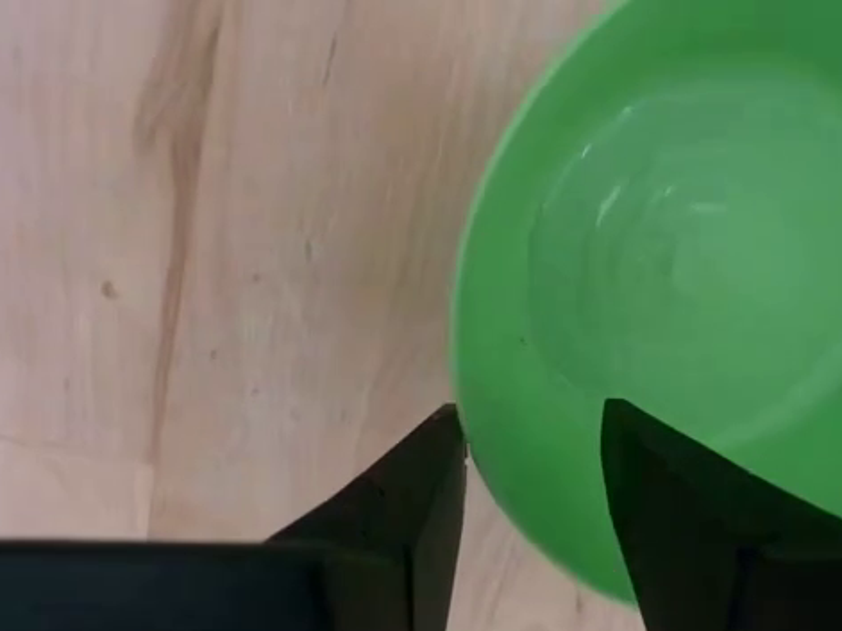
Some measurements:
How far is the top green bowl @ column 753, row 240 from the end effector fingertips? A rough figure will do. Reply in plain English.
Roughly 63 millimeters.
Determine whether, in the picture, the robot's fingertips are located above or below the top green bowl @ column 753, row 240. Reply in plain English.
The robot's fingertips appear below the top green bowl @ column 753, row 240 in the picture.
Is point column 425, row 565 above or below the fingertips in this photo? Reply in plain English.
In the photo, point column 425, row 565 is below the fingertips.
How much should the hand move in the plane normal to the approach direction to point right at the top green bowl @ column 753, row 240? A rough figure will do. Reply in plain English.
Move 49 millimeters to the right and 29 millimeters up.
